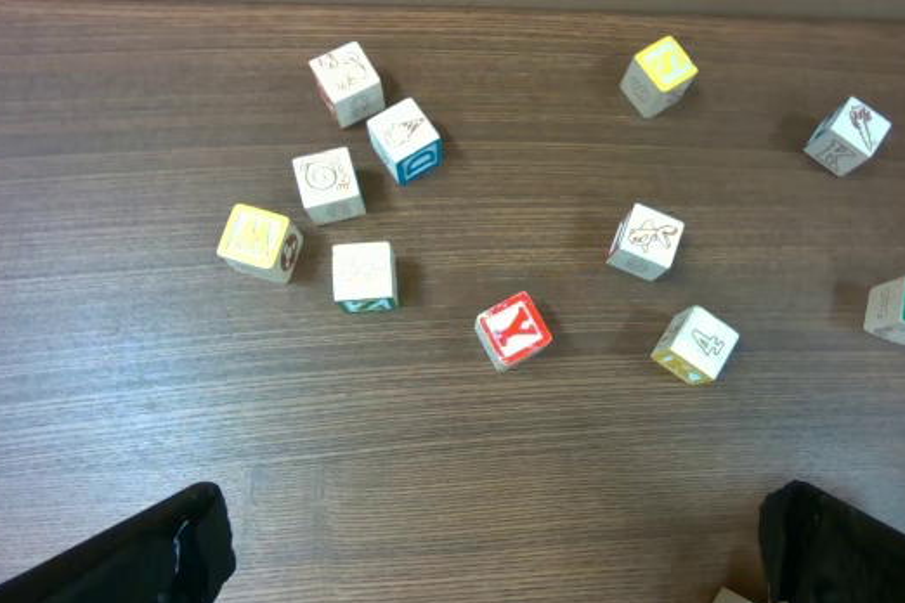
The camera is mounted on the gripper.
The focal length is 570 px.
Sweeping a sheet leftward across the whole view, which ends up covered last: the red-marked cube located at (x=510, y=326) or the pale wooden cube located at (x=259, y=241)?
the pale wooden cube
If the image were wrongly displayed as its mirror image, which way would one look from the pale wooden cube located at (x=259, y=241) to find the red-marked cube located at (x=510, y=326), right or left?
left
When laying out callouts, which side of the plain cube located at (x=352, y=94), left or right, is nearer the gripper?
right
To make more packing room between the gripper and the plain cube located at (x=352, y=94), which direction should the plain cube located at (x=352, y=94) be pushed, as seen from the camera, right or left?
left
